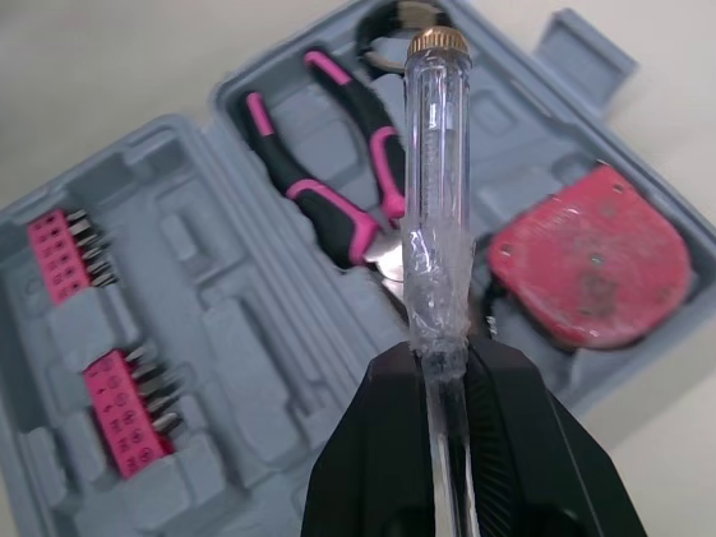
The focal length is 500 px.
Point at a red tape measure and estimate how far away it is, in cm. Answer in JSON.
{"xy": [590, 276], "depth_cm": 16.5}
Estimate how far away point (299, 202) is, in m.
0.200
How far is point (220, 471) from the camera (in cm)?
16.7
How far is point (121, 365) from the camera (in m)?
0.184
